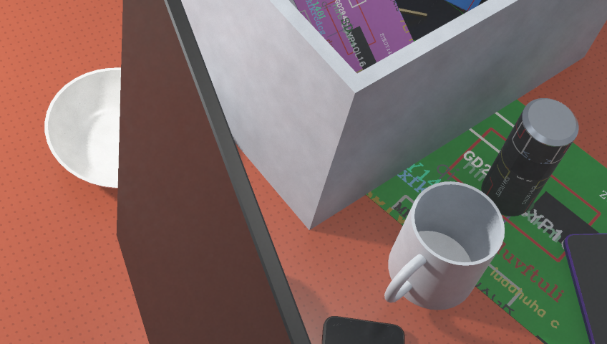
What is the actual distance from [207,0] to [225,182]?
51.2 centimetres

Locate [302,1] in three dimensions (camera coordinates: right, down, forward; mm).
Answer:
(-1, -165, 1041)

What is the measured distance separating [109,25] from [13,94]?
0.130m

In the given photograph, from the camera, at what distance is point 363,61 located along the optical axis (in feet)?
3.429

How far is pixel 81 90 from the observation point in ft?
3.408

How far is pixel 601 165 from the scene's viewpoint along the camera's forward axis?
3.674 ft

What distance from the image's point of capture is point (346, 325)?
3.170ft

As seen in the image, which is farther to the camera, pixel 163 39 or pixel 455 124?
pixel 455 124

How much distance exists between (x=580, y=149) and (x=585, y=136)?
20mm

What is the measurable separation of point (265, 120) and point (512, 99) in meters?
0.301

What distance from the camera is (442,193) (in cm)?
97.9

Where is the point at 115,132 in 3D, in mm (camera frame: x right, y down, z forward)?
(-182, -38, 1041)

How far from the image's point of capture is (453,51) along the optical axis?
0.914 m

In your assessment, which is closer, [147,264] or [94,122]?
[147,264]

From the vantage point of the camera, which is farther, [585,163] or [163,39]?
[585,163]

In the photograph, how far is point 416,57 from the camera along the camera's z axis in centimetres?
86.9

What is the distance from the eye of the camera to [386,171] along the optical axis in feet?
3.416
